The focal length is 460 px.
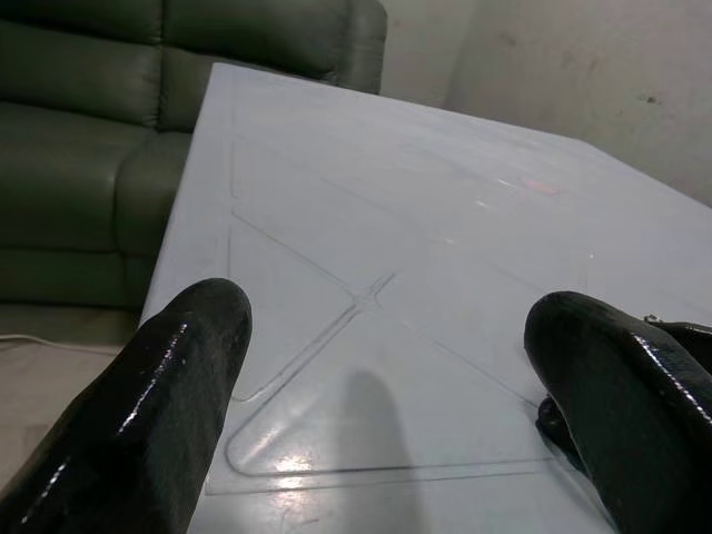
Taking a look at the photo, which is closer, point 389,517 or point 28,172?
point 389,517

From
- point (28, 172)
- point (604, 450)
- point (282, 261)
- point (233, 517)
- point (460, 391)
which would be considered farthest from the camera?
point (28, 172)

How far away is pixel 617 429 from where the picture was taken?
7.2 cm

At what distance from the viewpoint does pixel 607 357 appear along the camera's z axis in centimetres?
7.5

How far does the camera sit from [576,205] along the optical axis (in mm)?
507

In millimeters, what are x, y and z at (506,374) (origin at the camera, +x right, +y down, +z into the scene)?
(66, 49, 204)

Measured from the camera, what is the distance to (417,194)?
40.1 centimetres

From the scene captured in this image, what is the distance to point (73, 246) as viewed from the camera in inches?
37.09

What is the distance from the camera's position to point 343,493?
0.437ft

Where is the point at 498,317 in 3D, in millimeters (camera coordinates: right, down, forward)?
(75, 29, 247)

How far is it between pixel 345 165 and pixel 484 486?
32.9cm

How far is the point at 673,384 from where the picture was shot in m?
0.06

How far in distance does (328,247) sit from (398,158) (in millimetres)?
253

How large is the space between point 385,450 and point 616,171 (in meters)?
0.78

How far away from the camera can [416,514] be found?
13.2 centimetres

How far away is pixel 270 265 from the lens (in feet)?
0.78

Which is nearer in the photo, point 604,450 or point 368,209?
point 604,450

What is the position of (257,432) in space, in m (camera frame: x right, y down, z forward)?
(-0.034, 0.054, 0.145)

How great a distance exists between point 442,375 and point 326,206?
172 mm

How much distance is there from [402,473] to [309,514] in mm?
34

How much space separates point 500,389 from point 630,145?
1.03 meters

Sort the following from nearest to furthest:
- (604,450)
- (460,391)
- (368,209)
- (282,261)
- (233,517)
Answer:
1. (604,450)
2. (233,517)
3. (460,391)
4. (282,261)
5. (368,209)

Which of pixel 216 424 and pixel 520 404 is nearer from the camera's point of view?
pixel 216 424
